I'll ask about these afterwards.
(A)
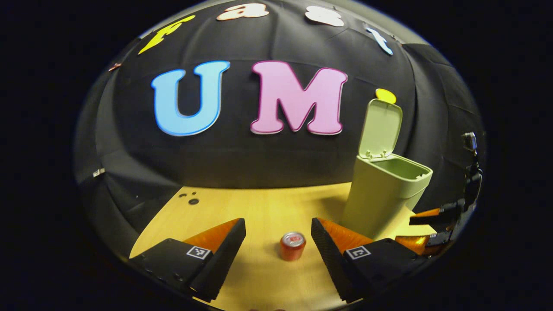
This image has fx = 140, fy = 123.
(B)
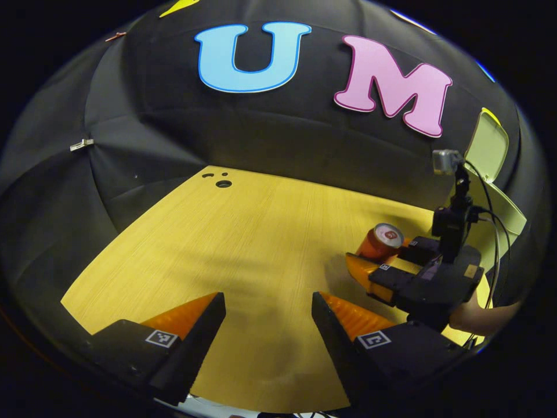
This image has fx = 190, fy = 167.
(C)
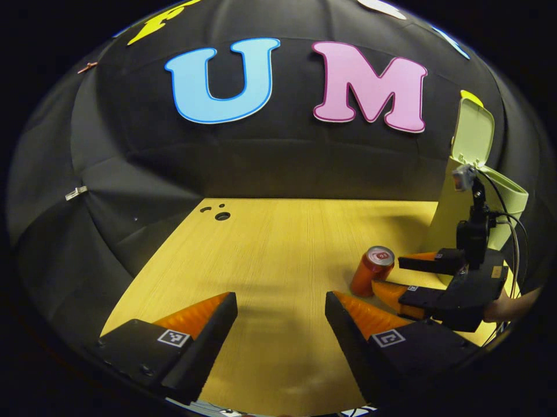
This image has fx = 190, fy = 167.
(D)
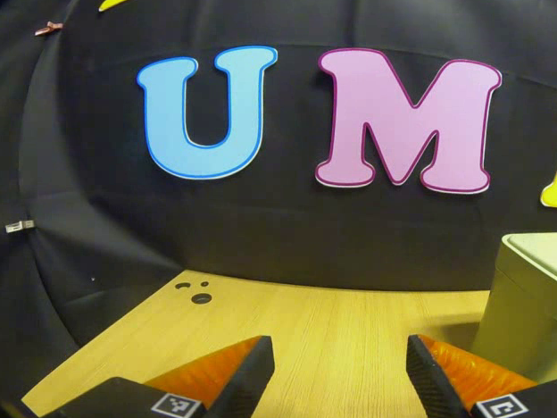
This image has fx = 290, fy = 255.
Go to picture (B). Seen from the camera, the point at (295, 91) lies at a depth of 404mm.
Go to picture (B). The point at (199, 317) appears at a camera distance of 97mm.
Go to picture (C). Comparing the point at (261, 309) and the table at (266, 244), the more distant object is the table at (266, 244).
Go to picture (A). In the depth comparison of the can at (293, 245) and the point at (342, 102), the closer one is the can at (293, 245).
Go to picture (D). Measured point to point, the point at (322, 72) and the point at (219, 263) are 554mm apart.
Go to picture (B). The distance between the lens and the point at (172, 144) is 550mm.
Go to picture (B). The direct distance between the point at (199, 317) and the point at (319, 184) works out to 599mm.
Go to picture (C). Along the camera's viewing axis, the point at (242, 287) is 345mm out.
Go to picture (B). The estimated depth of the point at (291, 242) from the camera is 400mm.
